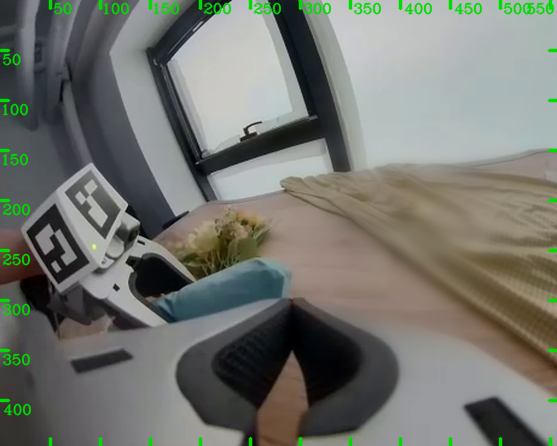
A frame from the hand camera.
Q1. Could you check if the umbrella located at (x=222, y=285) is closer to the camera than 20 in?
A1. Yes

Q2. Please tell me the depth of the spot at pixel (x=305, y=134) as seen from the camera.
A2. 29.7 in

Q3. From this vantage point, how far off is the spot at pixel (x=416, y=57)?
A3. 16.6 in

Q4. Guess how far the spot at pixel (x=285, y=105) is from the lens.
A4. 30.5 in

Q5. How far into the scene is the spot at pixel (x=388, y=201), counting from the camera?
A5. 11.1 in

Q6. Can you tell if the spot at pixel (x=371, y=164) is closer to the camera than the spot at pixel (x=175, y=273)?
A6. No

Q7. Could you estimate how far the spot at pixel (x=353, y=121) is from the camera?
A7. 26.6 in

